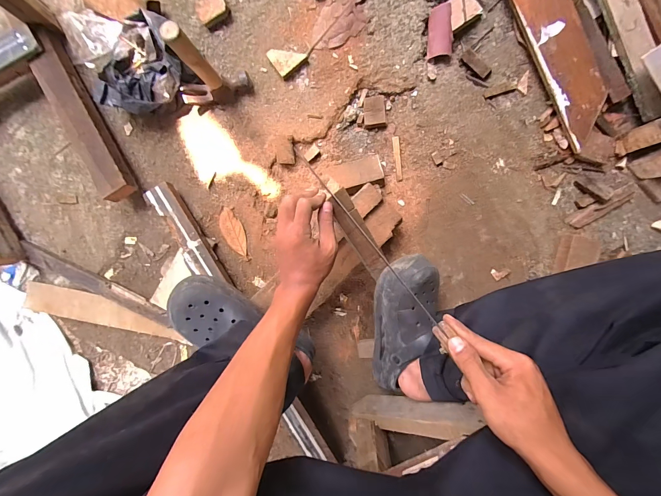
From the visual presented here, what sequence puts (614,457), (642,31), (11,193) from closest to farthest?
(614,457) → (642,31) → (11,193)

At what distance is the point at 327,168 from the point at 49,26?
61.0 cm

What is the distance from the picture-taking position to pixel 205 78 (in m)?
0.540

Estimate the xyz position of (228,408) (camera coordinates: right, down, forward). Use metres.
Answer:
(-0.087, 0.137, 0.267)

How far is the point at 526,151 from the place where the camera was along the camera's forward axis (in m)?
0.610

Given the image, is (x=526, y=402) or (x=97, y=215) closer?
(x=526, y=402)

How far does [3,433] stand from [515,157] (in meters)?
1.230

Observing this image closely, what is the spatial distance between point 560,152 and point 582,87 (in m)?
0.112

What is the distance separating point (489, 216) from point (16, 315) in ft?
3.403

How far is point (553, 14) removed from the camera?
555mm

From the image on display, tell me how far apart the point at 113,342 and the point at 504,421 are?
0.771 metres

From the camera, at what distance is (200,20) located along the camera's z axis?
0.616 metres

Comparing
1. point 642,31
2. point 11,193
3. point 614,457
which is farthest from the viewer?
point 11,193

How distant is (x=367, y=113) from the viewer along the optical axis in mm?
622

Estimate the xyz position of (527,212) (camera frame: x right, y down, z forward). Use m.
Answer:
(0.392, -0.071, 0.619)

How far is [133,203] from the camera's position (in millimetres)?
660

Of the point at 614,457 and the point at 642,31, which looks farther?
the point at 642,31

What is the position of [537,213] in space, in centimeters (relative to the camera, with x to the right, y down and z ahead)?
(40.9, -6.8, 61.8)

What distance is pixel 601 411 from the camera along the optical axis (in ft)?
0.946

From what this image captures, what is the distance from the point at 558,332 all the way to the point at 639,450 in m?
0.124

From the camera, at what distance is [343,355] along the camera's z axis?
2.265 ft

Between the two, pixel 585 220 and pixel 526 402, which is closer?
pixel 526 402

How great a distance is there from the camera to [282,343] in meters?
0.336
